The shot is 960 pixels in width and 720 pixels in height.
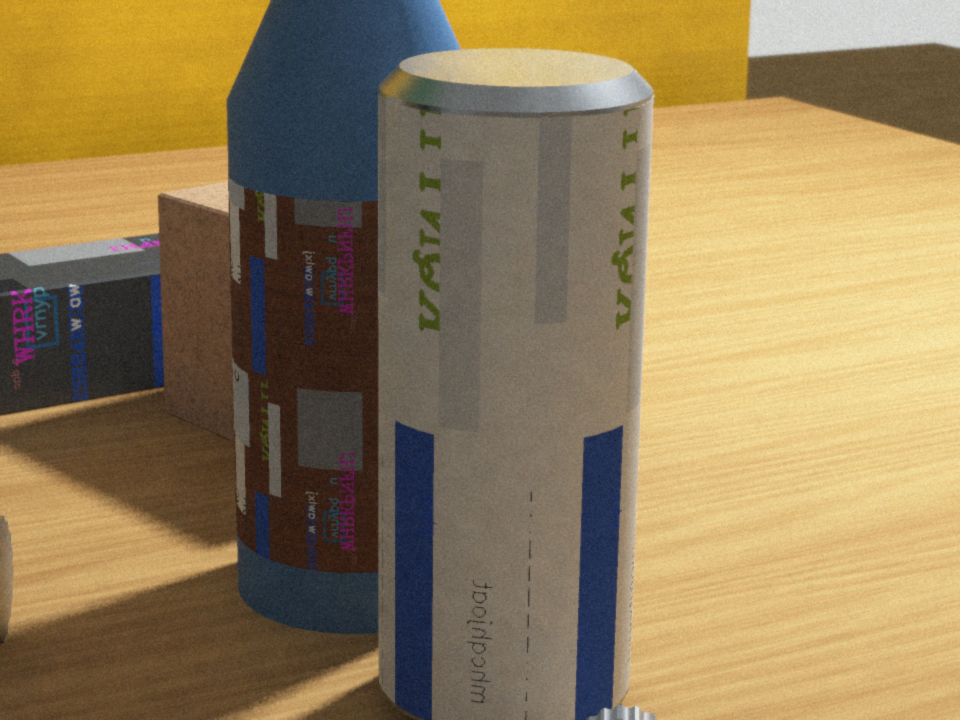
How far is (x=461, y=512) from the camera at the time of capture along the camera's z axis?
1.265ft

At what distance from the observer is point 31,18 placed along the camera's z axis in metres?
0.958

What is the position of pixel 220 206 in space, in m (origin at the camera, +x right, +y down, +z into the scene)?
(-0.072, -0.043, 0.559)

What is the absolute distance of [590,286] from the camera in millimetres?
375

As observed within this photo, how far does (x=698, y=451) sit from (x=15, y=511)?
0.624 feet

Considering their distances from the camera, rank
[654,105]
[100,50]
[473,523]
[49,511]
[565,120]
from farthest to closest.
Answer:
[654,105] > [100,50] > [49,511] > [473,523] > [565,120]

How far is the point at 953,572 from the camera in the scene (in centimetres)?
49.1

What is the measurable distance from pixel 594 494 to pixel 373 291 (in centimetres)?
7.3

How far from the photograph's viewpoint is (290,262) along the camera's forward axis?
42.9 cm

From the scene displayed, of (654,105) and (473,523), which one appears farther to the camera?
(654,105)

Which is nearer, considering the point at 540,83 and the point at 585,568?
the point at 540,83

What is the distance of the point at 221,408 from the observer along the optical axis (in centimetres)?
57.2

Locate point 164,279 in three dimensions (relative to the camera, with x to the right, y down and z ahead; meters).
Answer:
(-0.091, -0.023, 0.580)

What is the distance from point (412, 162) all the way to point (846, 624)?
0.164m

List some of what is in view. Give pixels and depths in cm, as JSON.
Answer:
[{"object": "can", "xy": [509, 380], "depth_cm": 37.6}]

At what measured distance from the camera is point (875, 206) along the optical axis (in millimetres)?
867

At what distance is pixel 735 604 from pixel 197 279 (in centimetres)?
18.9

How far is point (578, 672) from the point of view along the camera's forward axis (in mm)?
399
